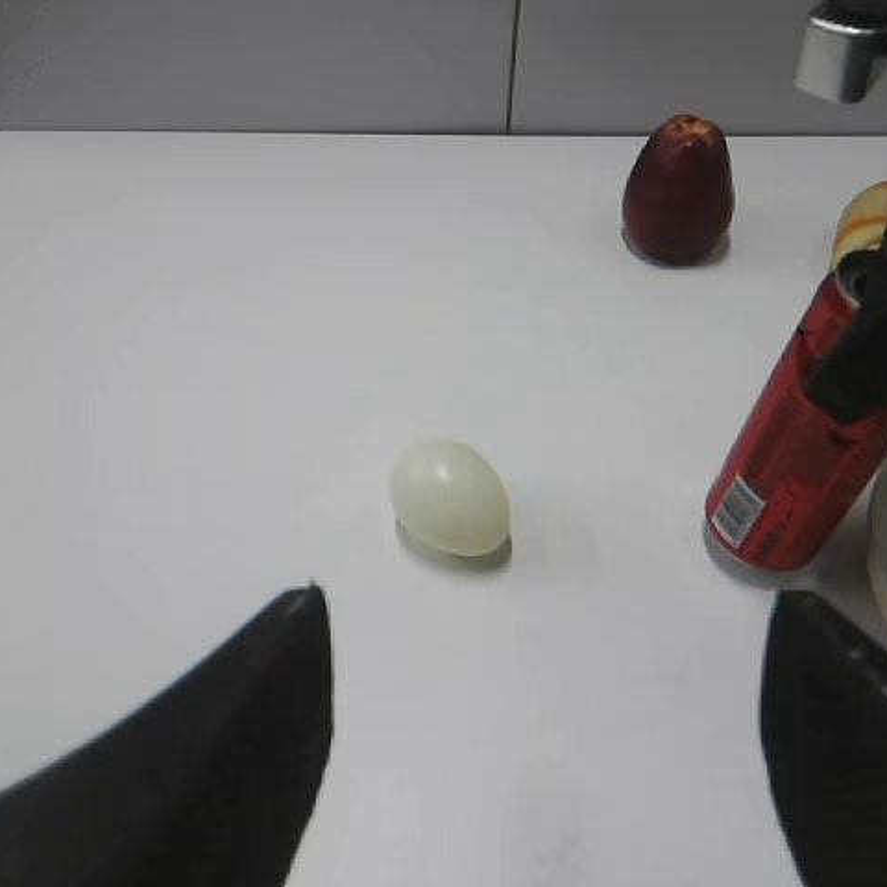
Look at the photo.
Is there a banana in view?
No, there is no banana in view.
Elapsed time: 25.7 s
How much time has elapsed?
The elapsed time is 25.7 s.
Determine how far the end effector tips are from the dark red fruit at (679, 189). [m] Round it.
0.44 metres
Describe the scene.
A white tabletop holds a pale egg-shaped object, a dark red fruit and a tilted red can, with other items partly visible at the right edge. Dark gripper fingers show at the bottom of the view. A grey panelled surface is behind the table.
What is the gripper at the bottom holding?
The gripper at the bottom isn't holding anything.
